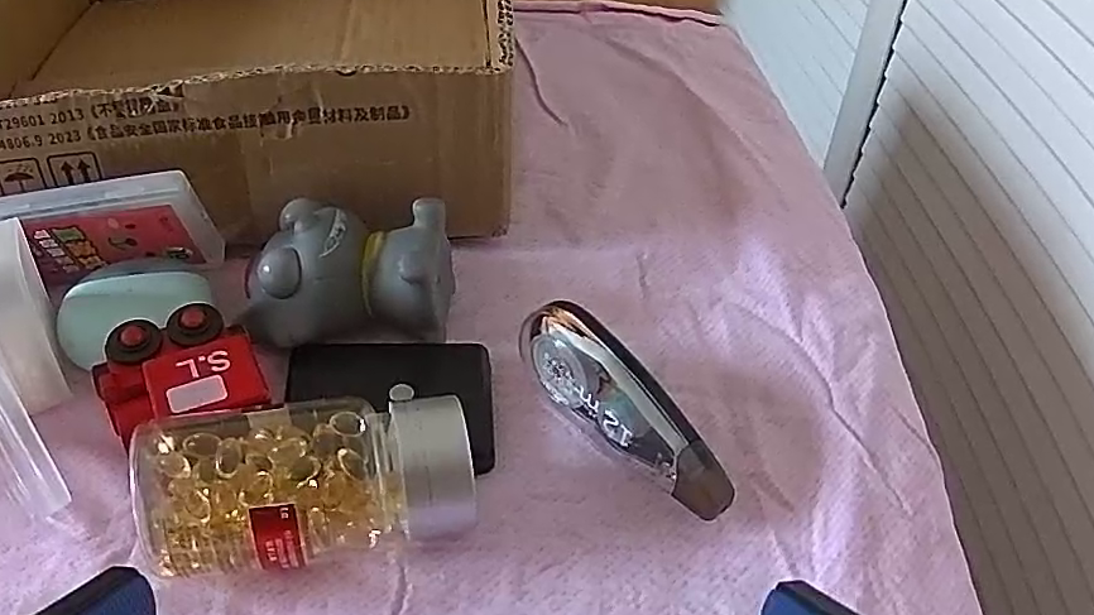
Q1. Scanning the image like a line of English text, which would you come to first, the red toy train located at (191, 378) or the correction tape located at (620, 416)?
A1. the red toy train

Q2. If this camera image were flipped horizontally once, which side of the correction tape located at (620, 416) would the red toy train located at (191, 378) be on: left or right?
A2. right

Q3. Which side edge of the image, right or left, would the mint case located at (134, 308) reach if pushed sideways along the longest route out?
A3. right

